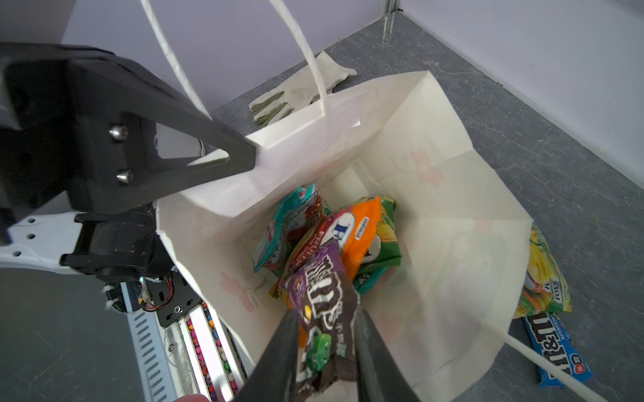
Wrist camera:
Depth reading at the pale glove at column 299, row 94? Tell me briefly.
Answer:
About 0.525 m from the camera.
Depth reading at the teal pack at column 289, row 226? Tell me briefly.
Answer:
About 0.273 m from the camera.
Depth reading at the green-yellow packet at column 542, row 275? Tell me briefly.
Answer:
About 0.314 m from the camera.
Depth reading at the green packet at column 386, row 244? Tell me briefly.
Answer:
About 0.242 m from the camera.
